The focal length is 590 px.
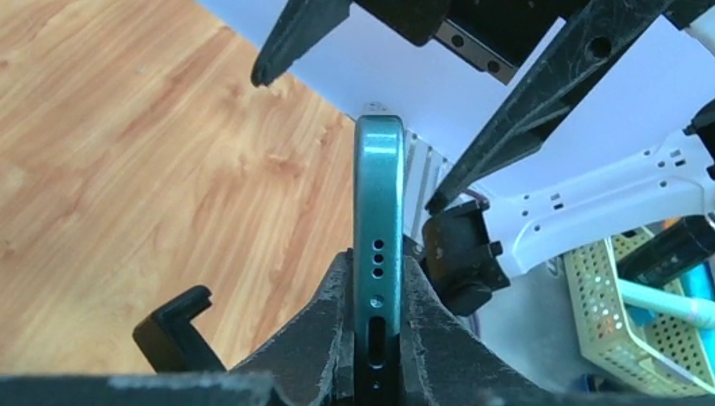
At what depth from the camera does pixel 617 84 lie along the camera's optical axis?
75.0cm

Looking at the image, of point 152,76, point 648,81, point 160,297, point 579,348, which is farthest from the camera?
point 579,348

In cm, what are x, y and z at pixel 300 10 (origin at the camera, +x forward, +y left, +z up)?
(20.7, 2.0, 6.8)

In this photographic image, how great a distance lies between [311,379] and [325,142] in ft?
2.14

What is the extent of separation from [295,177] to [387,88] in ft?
0.82

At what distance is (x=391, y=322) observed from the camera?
0.322 feet

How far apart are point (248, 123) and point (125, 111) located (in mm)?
136

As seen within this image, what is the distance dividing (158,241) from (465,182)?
35.8 cm

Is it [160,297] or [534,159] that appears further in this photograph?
[534,159]

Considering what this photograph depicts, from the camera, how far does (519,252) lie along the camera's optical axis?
512mm

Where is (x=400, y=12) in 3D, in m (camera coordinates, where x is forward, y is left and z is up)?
(0.254, -0.019, 0.083)

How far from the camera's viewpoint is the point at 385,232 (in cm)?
10.0

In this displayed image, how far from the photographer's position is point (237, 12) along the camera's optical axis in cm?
79.5

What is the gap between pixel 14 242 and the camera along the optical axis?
16.79 inches

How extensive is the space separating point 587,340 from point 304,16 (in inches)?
28.44

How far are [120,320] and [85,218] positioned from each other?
89 millimetres

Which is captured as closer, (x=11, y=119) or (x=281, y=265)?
(x=11, y=119)

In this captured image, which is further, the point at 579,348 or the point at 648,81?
the point at 579,348

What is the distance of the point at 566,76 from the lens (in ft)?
0.66

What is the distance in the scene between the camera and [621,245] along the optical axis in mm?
989

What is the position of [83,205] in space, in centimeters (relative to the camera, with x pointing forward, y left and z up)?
(47.5, 21.9, -0.1)

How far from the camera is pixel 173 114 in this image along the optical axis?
1.936 ft

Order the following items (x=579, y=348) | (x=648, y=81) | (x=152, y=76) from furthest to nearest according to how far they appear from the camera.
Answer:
(x=579, y=348), (x=648, y=81), (x=152, y=76)
